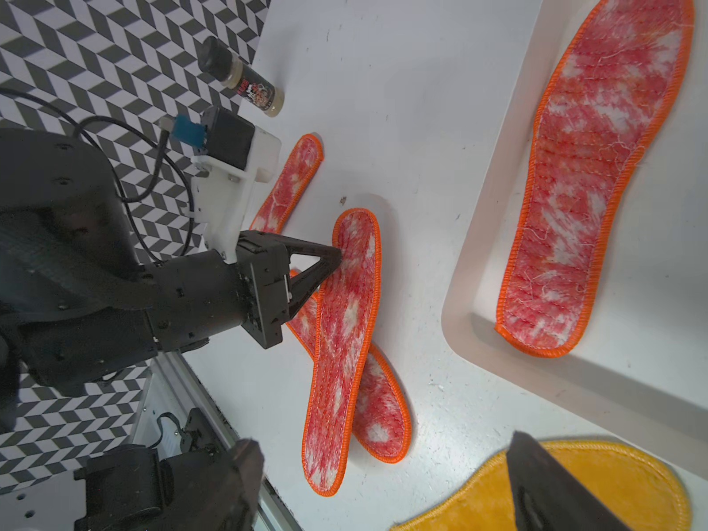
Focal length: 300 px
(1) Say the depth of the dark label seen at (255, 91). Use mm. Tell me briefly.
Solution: Around 413mm.
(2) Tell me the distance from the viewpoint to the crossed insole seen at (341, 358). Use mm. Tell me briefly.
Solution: Estimated at 275mm.
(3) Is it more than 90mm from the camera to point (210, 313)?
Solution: Yes
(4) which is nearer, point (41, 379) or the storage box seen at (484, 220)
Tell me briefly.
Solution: The closer one is point (41, 379).
